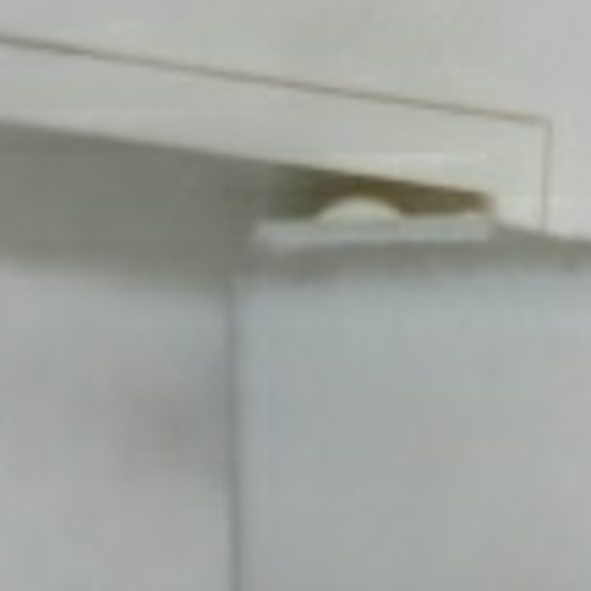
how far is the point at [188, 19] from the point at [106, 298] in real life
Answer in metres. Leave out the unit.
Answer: 0.04
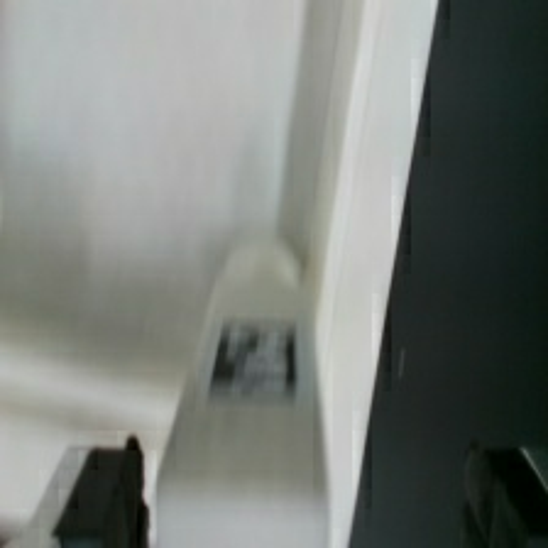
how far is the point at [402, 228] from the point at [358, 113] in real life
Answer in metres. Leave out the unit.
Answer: 0.05
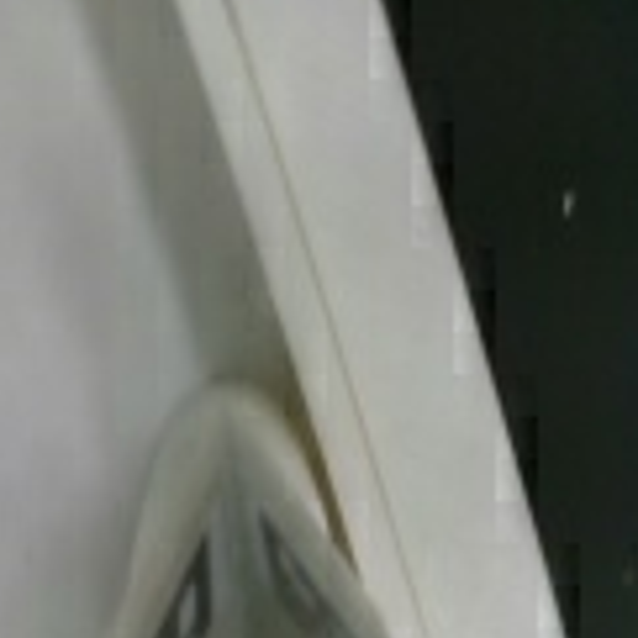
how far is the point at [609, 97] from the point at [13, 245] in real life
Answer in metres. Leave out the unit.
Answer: 0.11
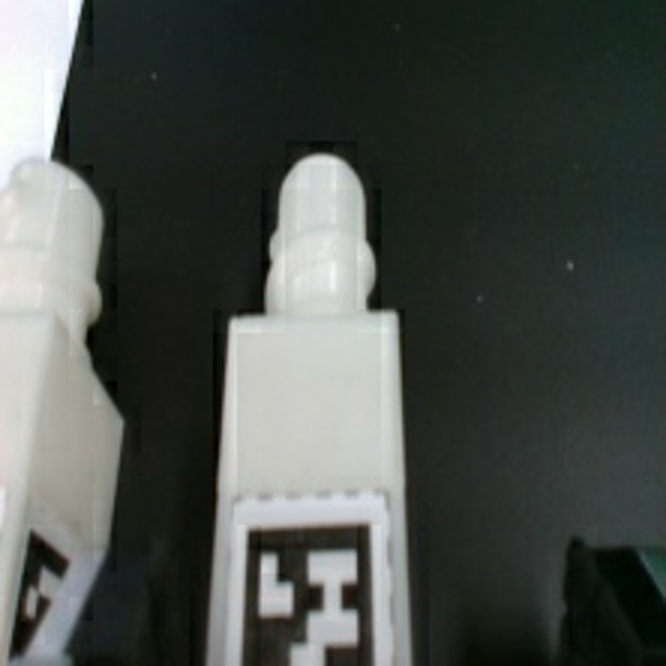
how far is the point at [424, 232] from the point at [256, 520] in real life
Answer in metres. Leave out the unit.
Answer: 0.07
